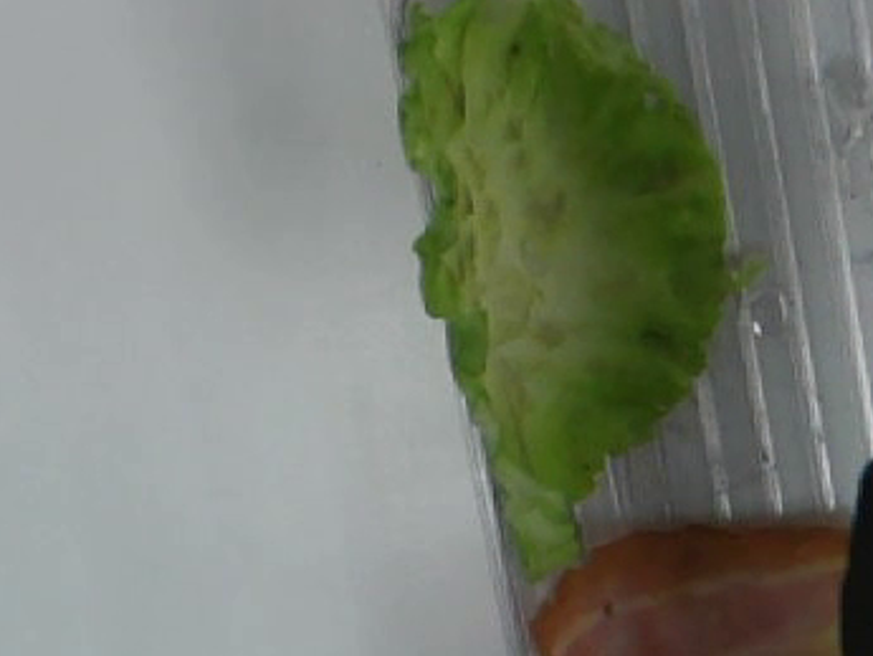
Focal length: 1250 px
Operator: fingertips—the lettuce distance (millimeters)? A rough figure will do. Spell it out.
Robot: one hundred fifty-one millimetres
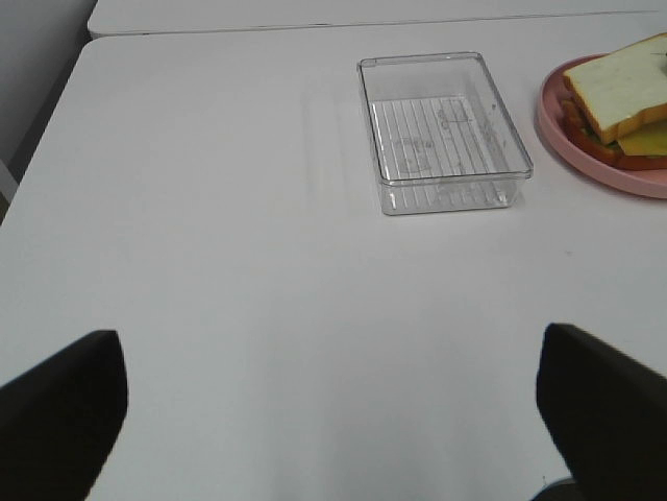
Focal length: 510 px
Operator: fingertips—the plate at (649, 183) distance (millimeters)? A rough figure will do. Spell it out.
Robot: four hundred forty-four millimetres
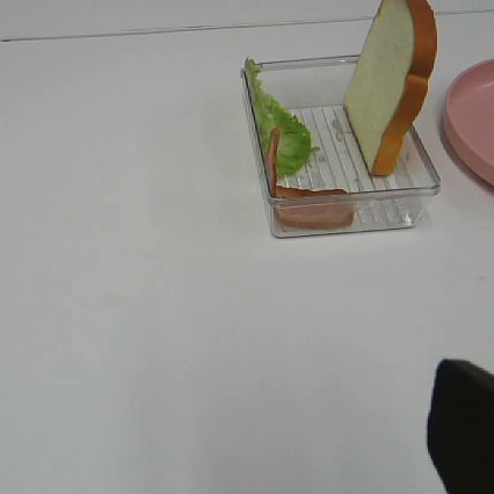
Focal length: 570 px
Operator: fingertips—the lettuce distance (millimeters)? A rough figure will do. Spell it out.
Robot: four hundred forty-eight millimetres
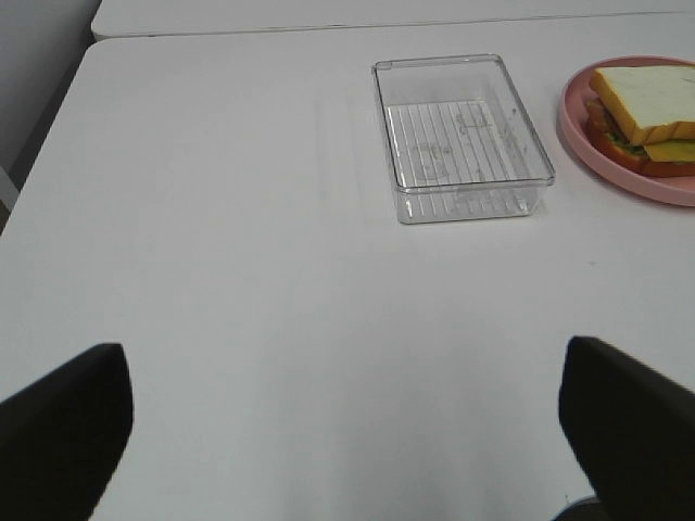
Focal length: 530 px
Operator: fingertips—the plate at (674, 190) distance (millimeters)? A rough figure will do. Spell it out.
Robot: four hundred forty-four millimetres
